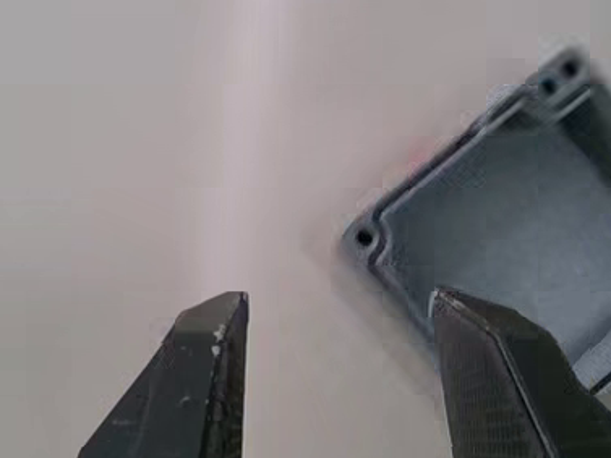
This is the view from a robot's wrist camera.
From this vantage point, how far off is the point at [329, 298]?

15.9 cm.

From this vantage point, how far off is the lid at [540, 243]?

16.7 cm.

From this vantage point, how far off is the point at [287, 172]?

16.7 cm.

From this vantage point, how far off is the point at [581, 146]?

17.2 cm.

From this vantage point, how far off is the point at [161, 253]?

16.1 cm.

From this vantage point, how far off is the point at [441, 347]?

9.8 cm.

